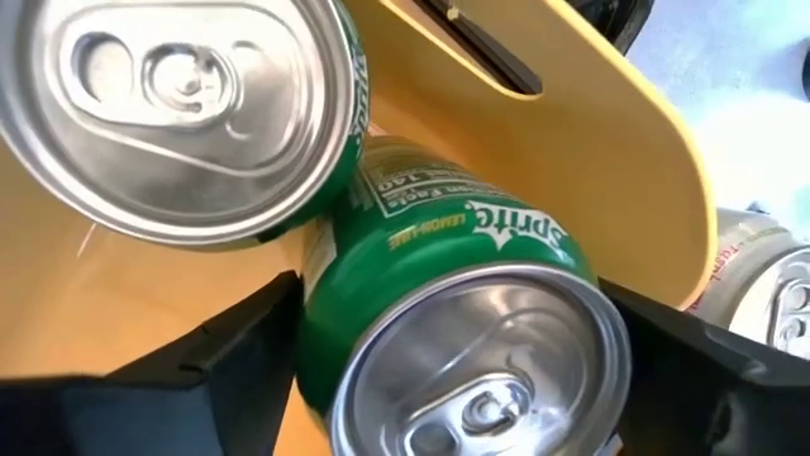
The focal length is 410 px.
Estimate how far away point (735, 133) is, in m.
0.242
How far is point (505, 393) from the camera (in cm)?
7.6
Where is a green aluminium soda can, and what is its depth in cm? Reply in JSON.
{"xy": [443, 271], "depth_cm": 7.0}
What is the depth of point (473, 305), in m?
0.073
